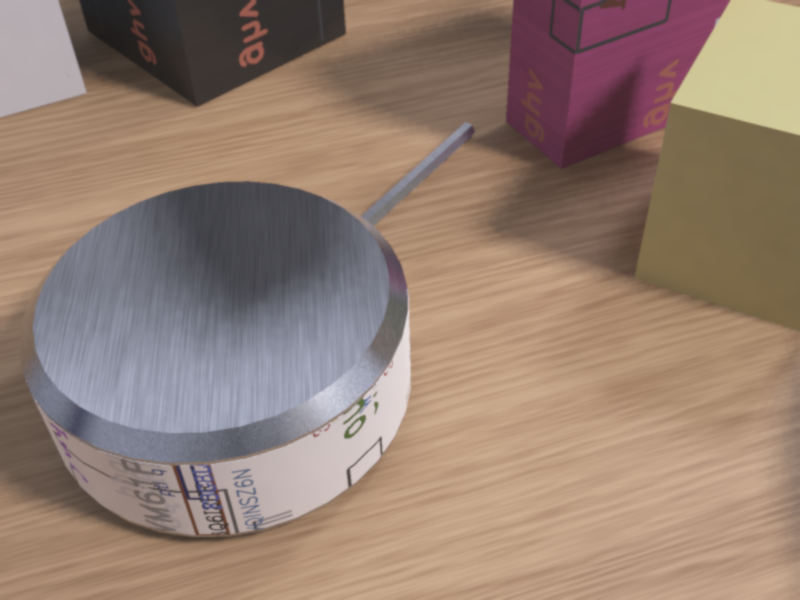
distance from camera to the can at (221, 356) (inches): 7.6
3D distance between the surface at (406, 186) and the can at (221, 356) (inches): 4.1
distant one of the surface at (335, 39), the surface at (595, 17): surface at (335, 39)
